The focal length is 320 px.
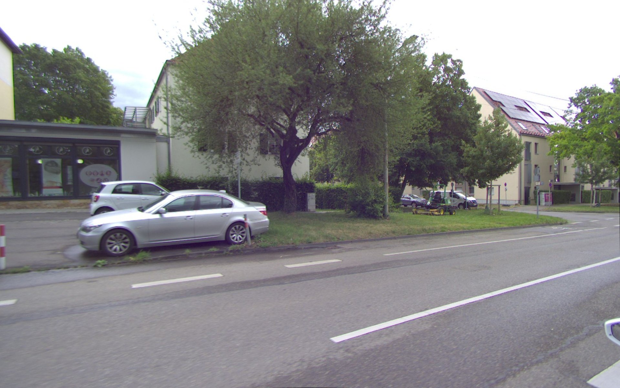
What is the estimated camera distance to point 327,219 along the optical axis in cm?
1352

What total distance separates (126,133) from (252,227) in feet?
40.1

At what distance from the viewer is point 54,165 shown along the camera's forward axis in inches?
635

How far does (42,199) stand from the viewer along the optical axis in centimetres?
1564

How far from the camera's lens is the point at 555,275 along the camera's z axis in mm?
6118

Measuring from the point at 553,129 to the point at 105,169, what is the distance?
4964cm

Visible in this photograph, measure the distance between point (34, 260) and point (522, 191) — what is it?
47616 mm

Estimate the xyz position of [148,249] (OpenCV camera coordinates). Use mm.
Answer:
(-4052, 1263, 7861)

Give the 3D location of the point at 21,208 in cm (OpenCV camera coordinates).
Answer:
(-1346, 53, 1471)

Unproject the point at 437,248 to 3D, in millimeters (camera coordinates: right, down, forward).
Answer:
(3510, 1415, 8938)

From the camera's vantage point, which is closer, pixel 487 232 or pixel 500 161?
pixel 487 232

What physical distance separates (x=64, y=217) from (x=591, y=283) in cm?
1629

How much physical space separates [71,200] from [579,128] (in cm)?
5040

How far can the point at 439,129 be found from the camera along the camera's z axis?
1022 inches

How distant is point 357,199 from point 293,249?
7.02 meters

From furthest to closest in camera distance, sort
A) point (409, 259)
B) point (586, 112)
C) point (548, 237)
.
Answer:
point (586, 112) → point (548, 237) → point (409, 259)

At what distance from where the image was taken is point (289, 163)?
49.6ft

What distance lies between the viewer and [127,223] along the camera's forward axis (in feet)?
24.8

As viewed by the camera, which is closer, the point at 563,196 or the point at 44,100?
the point at 44,100

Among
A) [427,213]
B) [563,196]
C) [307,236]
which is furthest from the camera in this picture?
[563,196]

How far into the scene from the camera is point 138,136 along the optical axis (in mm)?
17514

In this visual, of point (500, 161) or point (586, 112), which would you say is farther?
point (586, 112)

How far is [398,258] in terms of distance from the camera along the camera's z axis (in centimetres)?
756
